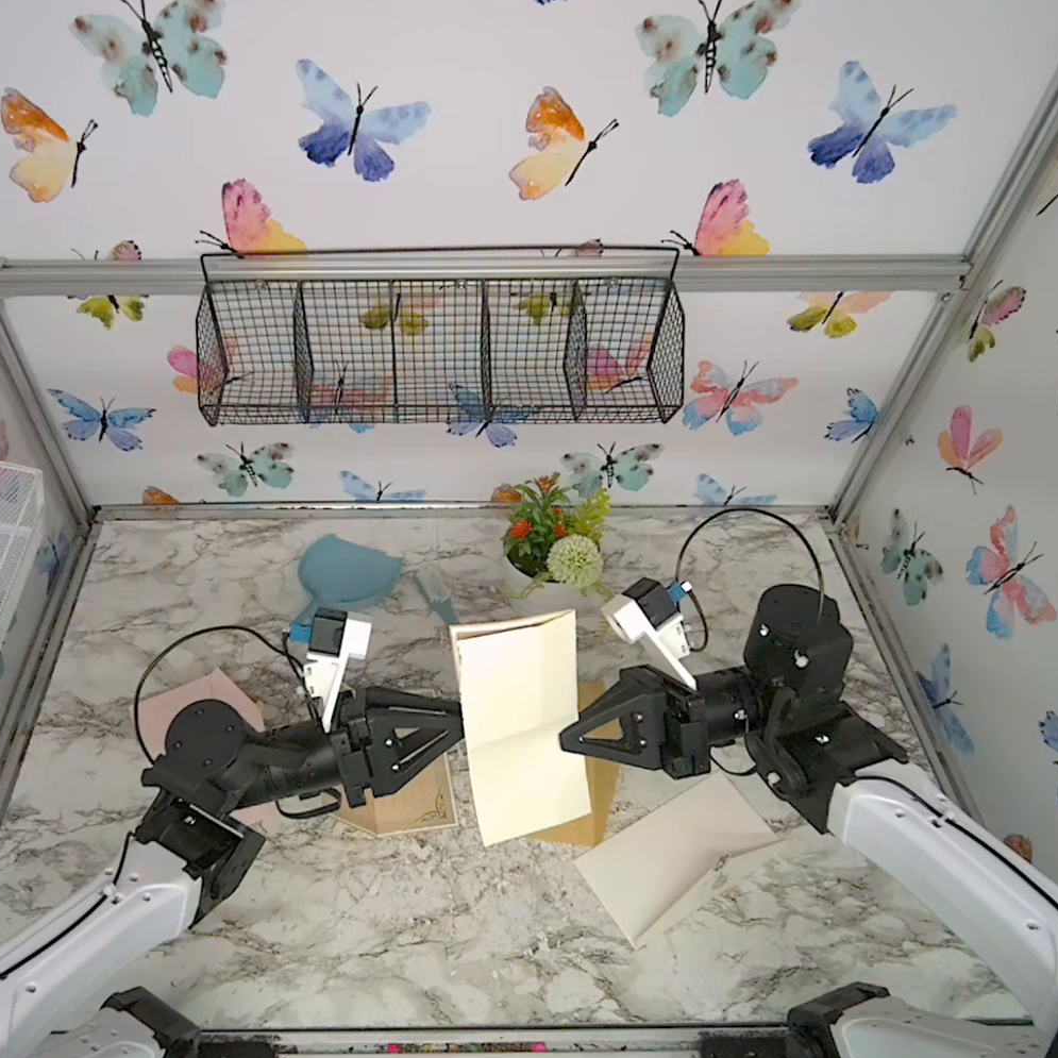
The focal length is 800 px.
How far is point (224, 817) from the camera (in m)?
0.591
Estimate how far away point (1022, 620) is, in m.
0.904
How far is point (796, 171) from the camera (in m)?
0.891
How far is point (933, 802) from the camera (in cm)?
53.5
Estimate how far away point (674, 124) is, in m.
0.851
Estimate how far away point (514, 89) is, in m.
0.832
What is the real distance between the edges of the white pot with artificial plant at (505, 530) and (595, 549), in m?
0.121
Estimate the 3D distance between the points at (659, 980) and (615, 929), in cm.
6.3
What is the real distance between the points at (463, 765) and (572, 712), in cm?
9.5
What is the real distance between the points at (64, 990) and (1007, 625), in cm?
101.5
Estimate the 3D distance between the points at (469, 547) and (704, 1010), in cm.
65.9
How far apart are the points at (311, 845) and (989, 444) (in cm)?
92.8
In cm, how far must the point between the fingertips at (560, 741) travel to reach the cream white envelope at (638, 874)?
33.3
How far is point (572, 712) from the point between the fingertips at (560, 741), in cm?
2.7
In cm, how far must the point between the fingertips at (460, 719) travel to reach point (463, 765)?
4.1
